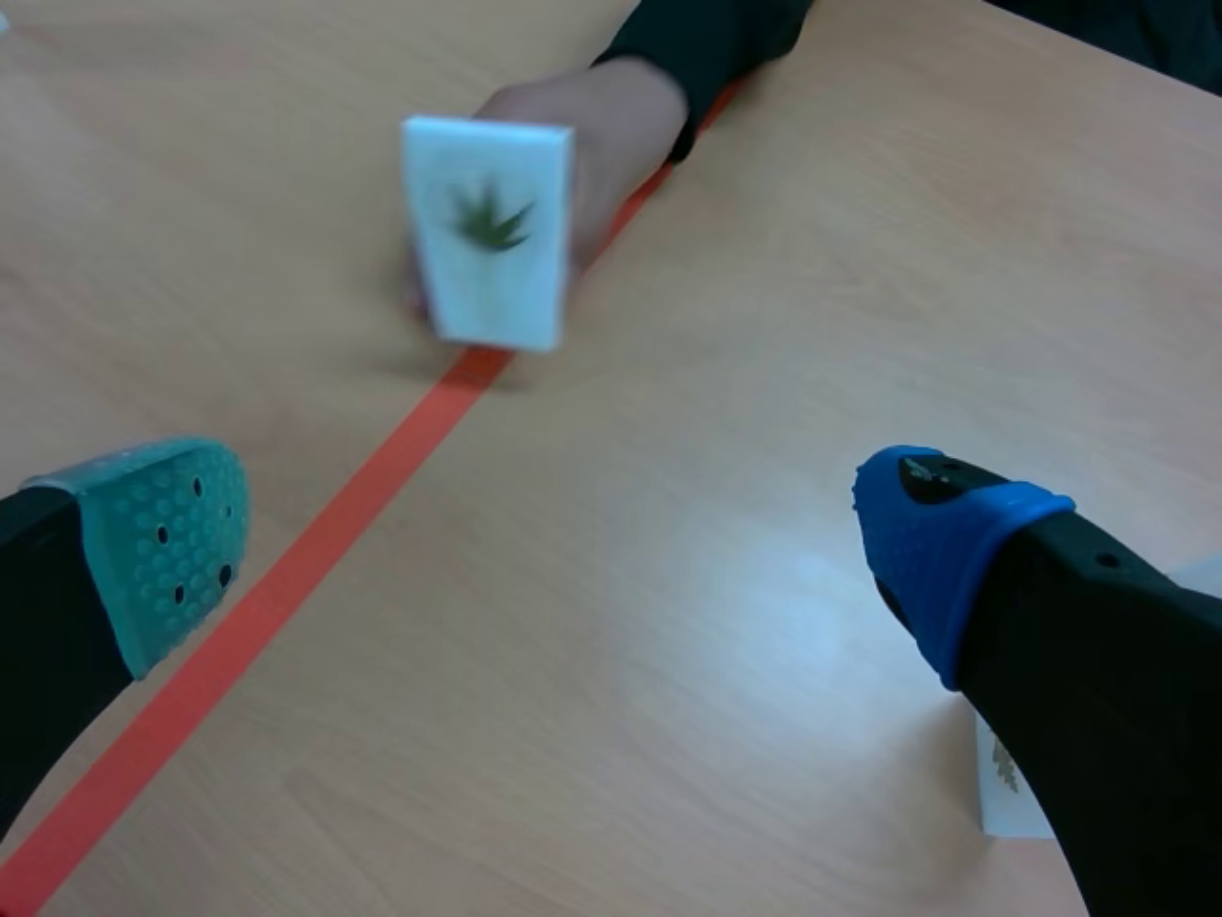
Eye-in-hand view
required jaw opening for the card @ (485, 182) (meters) = 0.060
the card @ (485, 182) distance from viewpoint (meters) = 0.272
